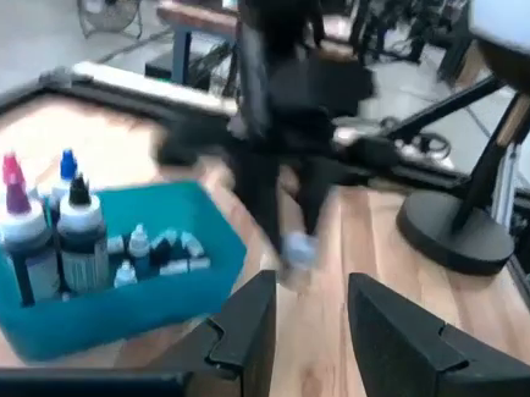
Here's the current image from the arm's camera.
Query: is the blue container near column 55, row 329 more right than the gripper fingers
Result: no
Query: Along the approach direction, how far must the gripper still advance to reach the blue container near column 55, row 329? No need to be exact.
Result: roughly 13 centimeters
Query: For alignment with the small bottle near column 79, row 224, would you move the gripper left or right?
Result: left
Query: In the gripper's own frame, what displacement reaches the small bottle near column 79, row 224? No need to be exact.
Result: left: 16 centimeters / down: 4 centimeters / forward: 17 centimeters
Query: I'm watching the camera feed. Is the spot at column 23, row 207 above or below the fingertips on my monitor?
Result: above
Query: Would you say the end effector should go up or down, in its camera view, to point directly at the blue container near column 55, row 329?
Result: down
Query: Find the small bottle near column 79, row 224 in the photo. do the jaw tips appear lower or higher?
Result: lower
